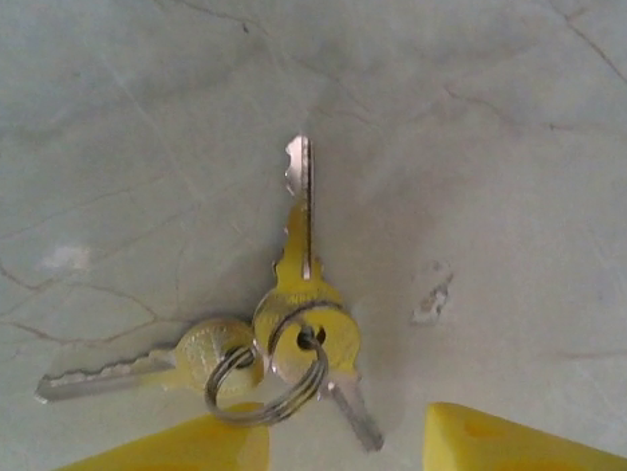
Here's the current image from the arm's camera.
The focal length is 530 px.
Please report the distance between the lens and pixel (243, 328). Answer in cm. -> 9.2
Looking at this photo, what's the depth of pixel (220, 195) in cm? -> 8.3
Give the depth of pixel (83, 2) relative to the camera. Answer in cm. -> 7.0
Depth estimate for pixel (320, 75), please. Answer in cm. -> 7.8
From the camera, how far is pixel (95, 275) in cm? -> 8.6
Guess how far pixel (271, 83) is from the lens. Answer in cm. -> 7.8
